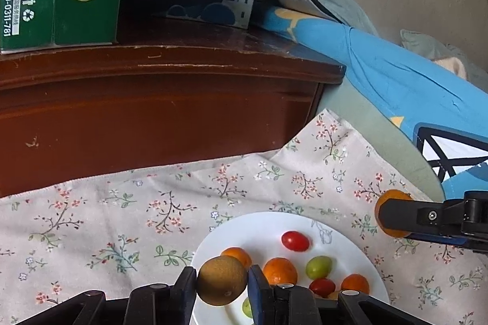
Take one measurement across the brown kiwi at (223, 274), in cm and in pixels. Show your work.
Physical size ≈ 2.7 cm
Edges: (215, 306), (228, 255)
Size in the image = √((228 − 215)² + (306 − 255)²) = 53 px
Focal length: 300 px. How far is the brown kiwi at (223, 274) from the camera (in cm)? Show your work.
Depth = focal length × physical size ÷ size in the image = 300 × 2.7 ÷ 53 = 15.3 cm
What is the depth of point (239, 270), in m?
0.15
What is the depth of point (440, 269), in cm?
27.9
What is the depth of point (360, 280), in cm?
26.3
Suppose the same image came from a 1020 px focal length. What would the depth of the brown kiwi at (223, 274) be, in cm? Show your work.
Depth = focal length × physical size ÷ size in the image = 1020 × 2.7 ÷ 53 = 52.0 cm
